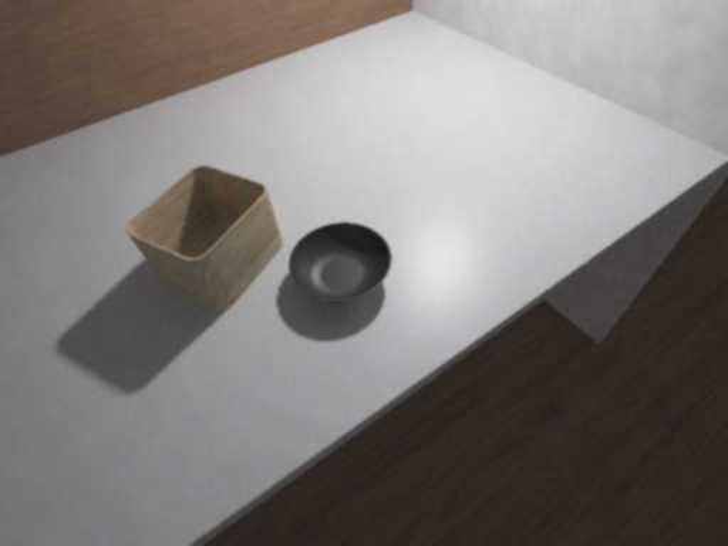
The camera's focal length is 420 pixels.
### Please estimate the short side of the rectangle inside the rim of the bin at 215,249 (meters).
~0.16 metres

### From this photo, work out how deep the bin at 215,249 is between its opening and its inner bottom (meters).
~0.13 metres

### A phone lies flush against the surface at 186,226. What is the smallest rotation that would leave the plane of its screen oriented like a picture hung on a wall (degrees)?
~0°

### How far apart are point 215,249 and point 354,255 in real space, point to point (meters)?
~0.25 metres

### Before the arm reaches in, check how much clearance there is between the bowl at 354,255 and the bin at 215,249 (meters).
~0.05 metres

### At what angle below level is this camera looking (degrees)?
~51°

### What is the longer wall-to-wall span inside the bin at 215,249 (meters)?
~0.18 metres

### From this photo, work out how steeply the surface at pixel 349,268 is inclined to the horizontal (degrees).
~0°

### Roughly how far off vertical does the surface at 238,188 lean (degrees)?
~0°

